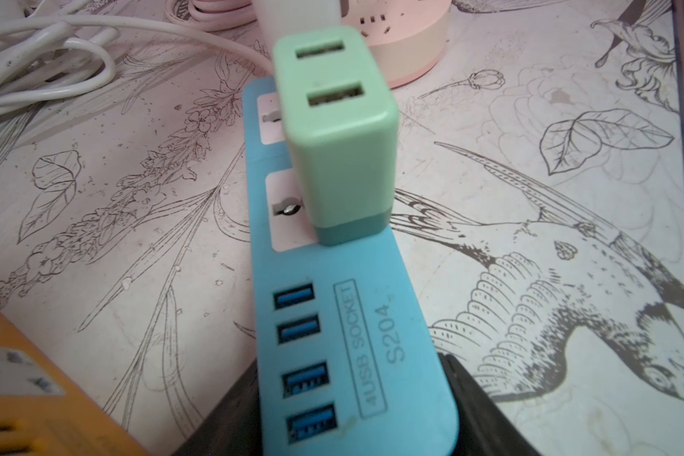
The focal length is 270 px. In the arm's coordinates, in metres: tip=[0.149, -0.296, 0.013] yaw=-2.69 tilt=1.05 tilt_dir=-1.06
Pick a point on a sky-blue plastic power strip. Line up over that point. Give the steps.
Sky-blue plastic power strip: pixel (379, 412)
Going straight down, the gripper lands at: (360, 370)
Error right in the picture ≈ 0.008 m
Error up in the picture ≈ -0.012 m
Picture right, in the arm's axes = (cos(yaw), sin(yaw)) = (cos(-2.69), sin(-2.69)) = (-0.900, -0.436)
Picture up, in the arm's axes = (-sin(yaw), cos(yaw)) = (0.436, -0.900)
Move = error right × picture right + error up × picture up = 0.008 × (-0.900, -0.436) + (-0.012) × (0.436, -0.900) = (-0.012, 0.007) m
Target = tip + move = (0.149, -0.296) + (-0.012, 0.007) = (0.137, -0.289) m
Distance to move = √((-0.012)² + 0.007²) = 0.014 m
Lined up before the move (within 0.02 m)? 0.014 < 0.02, so yes
